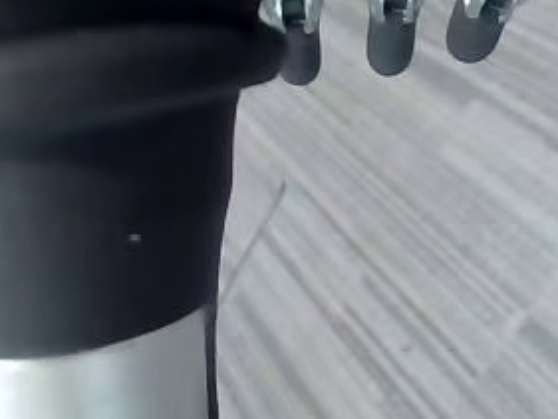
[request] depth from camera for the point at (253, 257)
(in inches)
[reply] 42.6 inches.
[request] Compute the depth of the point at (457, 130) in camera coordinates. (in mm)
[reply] 794 millimetres.
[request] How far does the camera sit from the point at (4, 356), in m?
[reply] 0.058 metres.
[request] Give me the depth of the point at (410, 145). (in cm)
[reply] 85.1 centimetres.
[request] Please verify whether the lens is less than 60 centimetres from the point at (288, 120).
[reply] No.
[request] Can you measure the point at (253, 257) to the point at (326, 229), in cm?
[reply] 18.7 centimetres.
